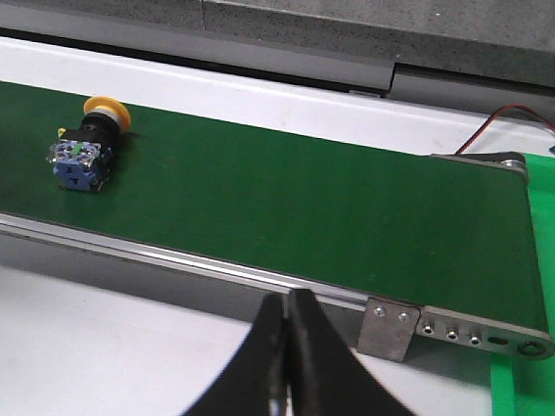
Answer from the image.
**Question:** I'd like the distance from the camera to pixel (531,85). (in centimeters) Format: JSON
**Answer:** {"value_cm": 53.7}

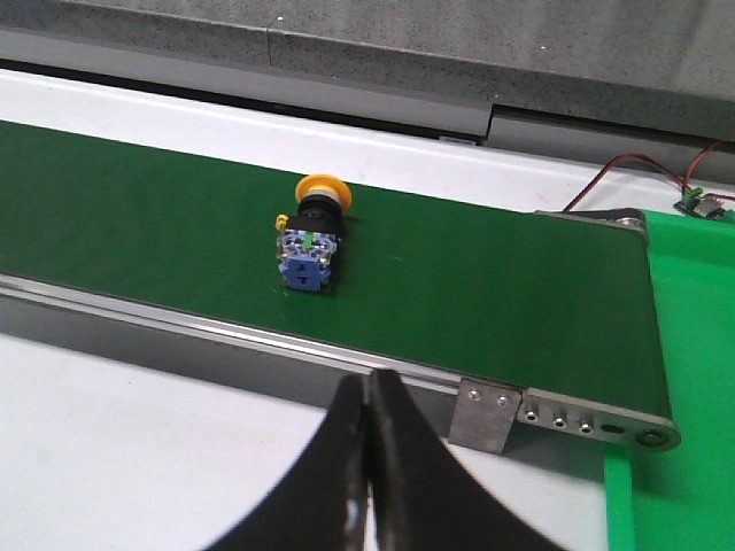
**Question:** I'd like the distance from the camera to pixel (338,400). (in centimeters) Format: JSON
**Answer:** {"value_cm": 9.9}

